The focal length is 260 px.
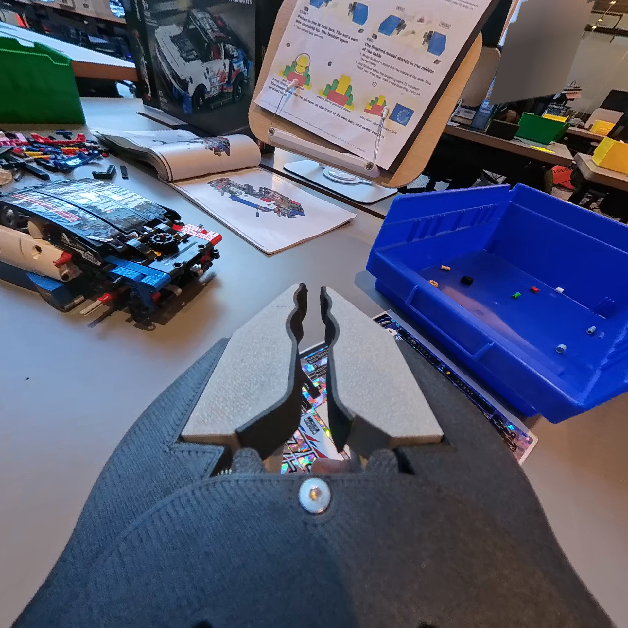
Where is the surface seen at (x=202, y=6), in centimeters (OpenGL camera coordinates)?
(-21.9, 60.1, -51.6)

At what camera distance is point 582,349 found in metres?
0.292

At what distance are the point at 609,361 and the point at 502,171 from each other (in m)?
1.607

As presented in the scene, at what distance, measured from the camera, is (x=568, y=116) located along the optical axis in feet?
9.689

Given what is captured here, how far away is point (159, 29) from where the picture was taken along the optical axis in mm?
606

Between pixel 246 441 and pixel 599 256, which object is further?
pixel 599 256

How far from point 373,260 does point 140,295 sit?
214mm

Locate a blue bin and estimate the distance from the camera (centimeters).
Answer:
(509,299), 34.6 centimeters

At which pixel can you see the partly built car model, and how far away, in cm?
[101,237], 19.5 cm

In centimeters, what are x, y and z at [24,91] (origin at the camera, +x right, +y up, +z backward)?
(-51.7, 39.8, -47.1)

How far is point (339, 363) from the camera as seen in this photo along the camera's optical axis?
0.085m

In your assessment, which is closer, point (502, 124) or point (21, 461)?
point (21, 461)

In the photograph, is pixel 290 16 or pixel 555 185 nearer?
pixel 290 16

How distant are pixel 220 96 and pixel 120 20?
9.618 ft

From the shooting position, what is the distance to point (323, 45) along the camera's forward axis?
1.422 feet

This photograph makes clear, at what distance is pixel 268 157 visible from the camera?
0.611m

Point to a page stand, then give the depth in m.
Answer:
[357,84], 0.424 m

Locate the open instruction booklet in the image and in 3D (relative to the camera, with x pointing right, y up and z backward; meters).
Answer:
(258, 207), at (-0.086, 0.165, -0.408)

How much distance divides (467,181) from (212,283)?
6.714 ft

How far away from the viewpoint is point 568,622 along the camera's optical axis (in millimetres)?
37

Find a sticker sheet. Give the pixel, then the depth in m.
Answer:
[316, 370], 0.218 m

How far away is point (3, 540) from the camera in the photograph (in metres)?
0.122
